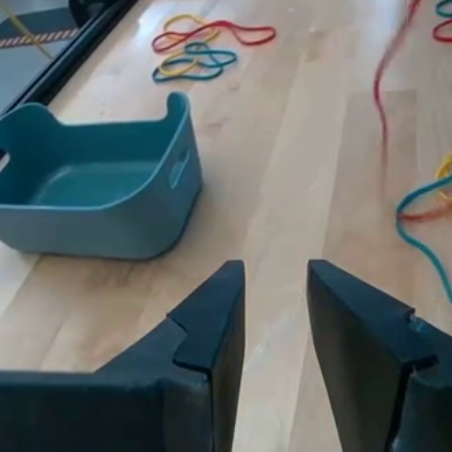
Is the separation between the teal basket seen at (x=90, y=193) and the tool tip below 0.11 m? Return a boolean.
False
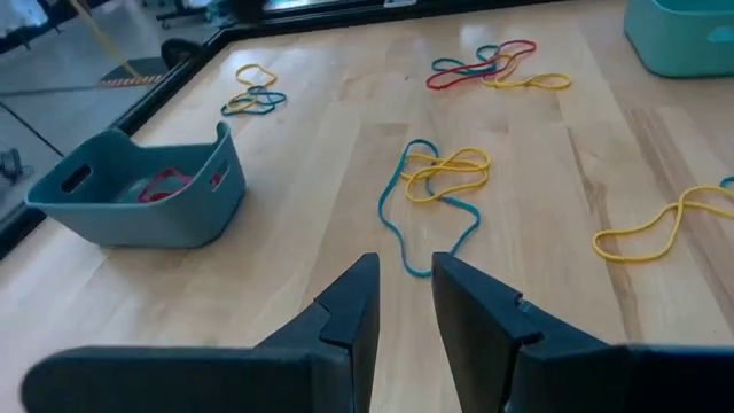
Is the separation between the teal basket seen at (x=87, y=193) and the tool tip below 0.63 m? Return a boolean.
True
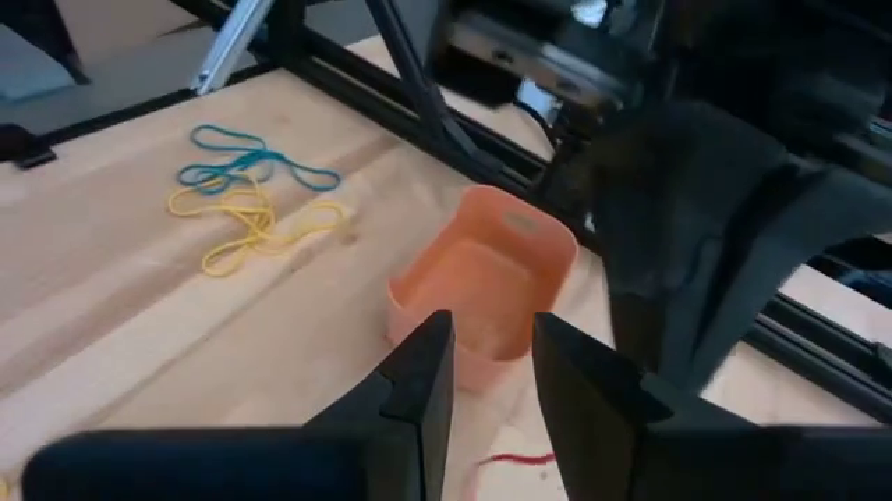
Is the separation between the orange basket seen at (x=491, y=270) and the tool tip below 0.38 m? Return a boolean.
True
